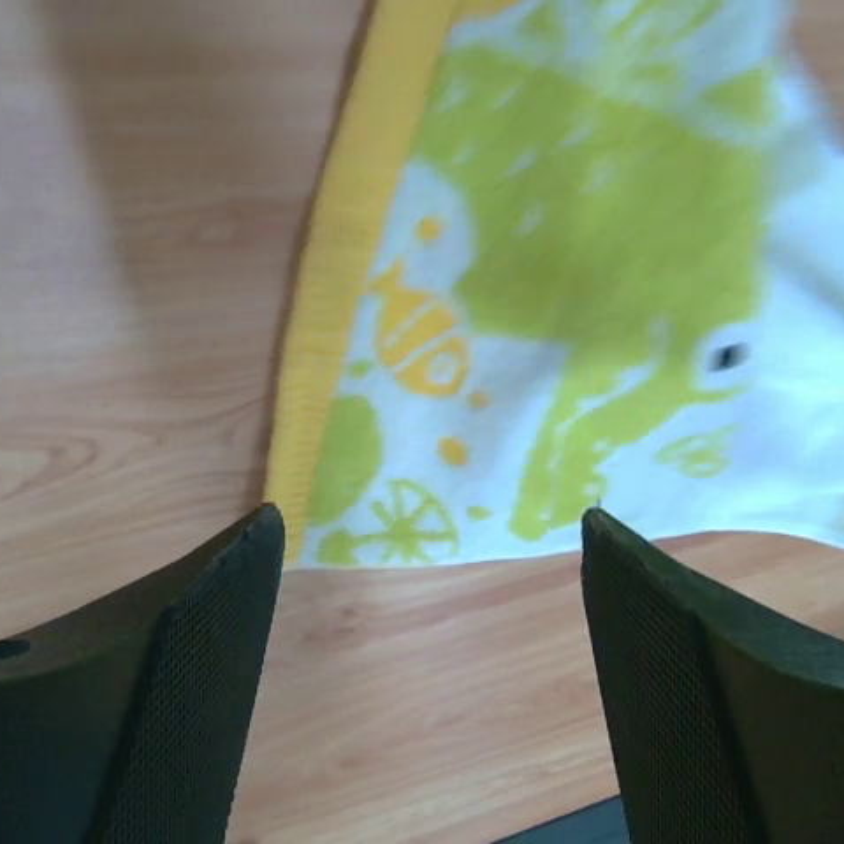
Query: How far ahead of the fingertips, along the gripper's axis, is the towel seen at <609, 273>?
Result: Still 10.8 centimeters.
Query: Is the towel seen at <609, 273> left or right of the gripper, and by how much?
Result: Something like 5.9 centimeters to the right.
